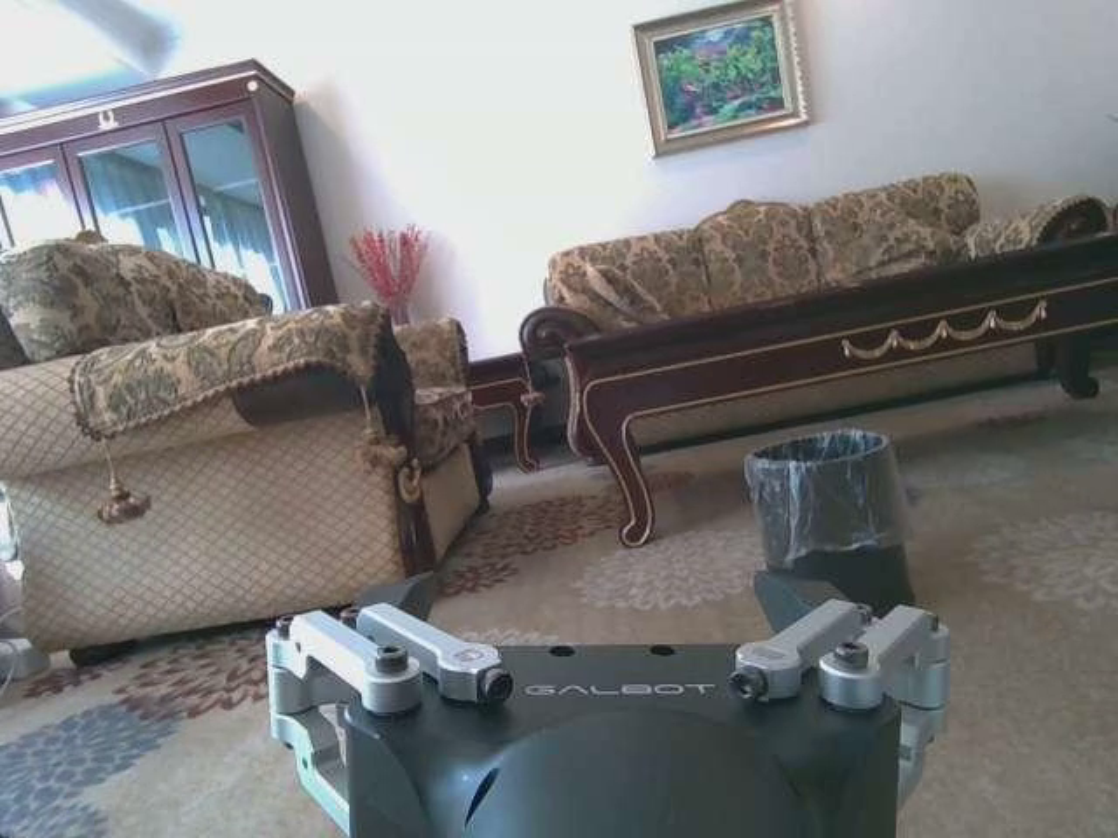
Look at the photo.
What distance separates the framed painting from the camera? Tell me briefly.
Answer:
Roughly 11.3 ft.
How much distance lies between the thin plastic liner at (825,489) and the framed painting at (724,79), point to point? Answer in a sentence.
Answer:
I'd say 10.1 ft.
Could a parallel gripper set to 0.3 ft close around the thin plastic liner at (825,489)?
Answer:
no
